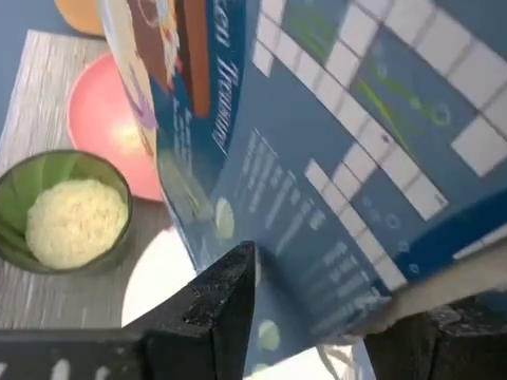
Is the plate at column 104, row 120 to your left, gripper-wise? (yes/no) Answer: yes
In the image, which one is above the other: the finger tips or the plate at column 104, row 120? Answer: the plate at column 104, row 120
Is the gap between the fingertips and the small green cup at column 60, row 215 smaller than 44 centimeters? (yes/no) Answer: yes
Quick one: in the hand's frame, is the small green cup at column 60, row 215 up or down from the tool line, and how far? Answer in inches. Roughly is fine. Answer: down 2 inches
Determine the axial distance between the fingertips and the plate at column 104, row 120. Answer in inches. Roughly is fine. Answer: approximately 11 inches
